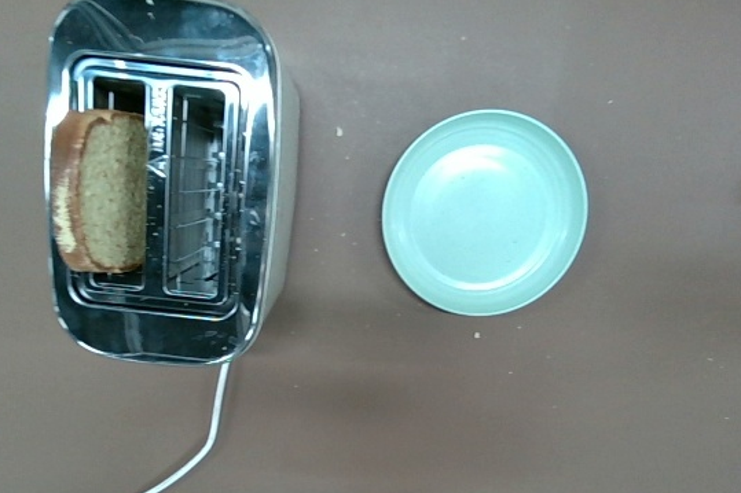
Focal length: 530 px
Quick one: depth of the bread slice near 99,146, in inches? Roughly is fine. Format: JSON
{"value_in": 13}
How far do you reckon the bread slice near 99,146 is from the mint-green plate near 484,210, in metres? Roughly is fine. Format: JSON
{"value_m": 0.36}
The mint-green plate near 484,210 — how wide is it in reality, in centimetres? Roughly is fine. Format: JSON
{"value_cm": 20}
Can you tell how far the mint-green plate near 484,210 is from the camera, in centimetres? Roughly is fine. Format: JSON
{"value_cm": 53}
